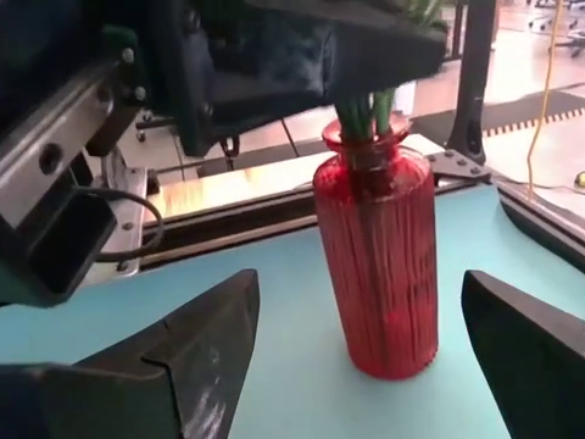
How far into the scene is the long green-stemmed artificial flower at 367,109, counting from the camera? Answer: approximately 14.6 cm
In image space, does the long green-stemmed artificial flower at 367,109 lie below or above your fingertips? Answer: above
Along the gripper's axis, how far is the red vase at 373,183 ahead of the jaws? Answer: approximately 5.7 cm
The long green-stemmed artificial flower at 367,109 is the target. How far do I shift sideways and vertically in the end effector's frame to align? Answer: right by 0.5 cm; up by 4.3 cm
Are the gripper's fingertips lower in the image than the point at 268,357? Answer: no
